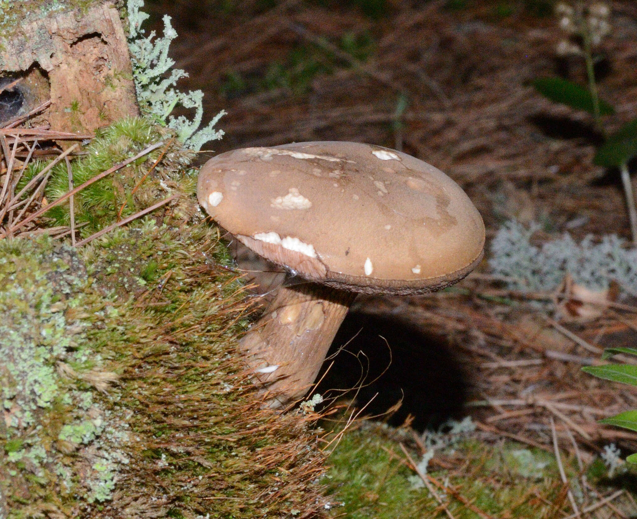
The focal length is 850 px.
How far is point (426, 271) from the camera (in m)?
0.280
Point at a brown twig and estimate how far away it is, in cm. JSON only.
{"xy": [127, 220], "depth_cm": 30.0}
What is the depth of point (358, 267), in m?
0.274
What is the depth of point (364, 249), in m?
0.275
